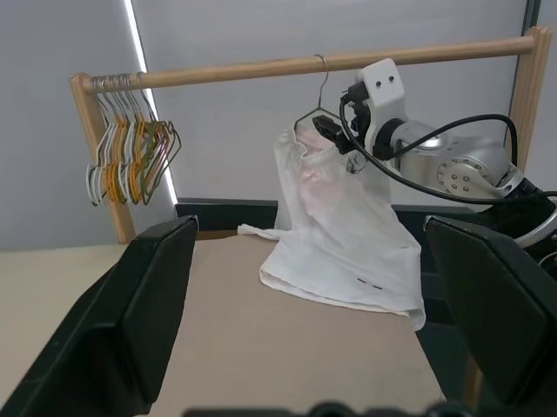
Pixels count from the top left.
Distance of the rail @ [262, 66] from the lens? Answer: 0.557 m
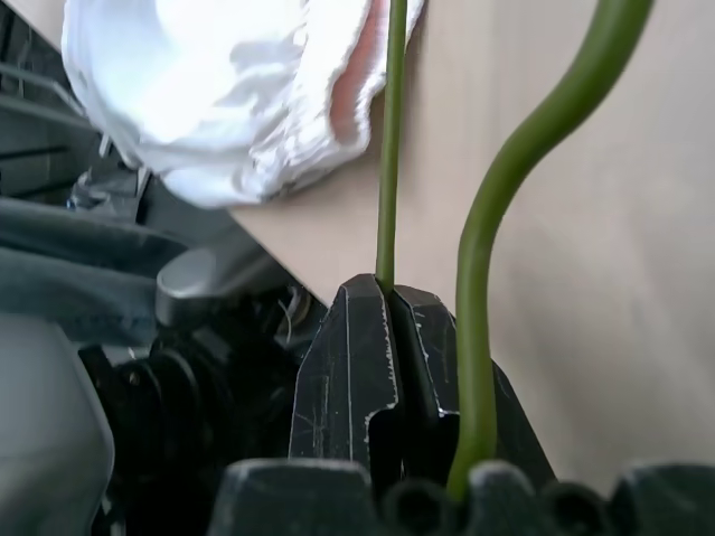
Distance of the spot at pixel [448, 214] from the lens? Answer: 0.137 m
